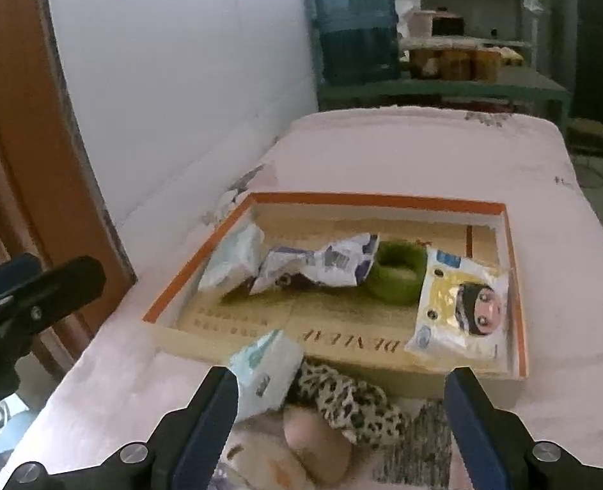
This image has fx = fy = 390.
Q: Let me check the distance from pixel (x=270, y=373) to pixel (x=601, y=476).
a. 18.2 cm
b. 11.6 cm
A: a.
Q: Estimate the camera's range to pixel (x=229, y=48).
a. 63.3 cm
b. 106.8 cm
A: a.
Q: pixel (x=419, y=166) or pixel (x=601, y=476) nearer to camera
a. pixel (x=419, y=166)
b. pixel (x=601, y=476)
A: b.
